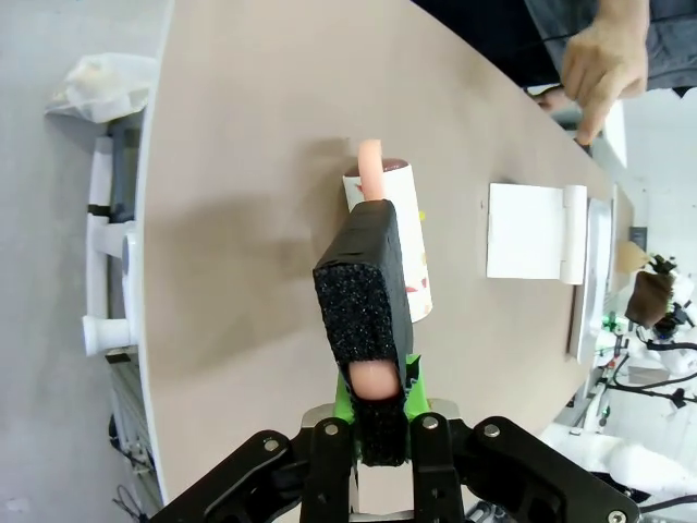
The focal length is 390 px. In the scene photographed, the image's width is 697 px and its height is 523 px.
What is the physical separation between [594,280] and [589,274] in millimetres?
59

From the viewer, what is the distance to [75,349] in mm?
793

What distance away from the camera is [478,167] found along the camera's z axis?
1.250 feet

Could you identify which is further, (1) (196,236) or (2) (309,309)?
(2) (309,309)

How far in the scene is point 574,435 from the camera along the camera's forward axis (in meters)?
0.96

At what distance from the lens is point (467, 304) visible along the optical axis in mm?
393

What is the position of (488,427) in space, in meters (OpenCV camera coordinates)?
(0.036, 0.040, 0.099)

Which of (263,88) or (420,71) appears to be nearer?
(263,88)

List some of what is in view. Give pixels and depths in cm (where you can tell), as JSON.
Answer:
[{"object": "table", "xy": [251, 218], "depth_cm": 20.7}, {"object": "lint roller", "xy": [412, 240]}]

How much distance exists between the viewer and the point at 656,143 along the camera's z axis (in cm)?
281.4

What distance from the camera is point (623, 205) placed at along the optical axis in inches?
85.94

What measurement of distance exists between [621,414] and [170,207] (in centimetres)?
417.1

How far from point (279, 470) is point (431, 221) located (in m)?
0.27

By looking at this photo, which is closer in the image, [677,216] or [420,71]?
[420,71]

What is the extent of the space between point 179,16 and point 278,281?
159mm

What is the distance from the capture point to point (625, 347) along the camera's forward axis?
6.550 ft

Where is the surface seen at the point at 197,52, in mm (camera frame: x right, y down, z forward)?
(-82, -118, 168)

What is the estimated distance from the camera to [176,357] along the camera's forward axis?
18.5 centimetres
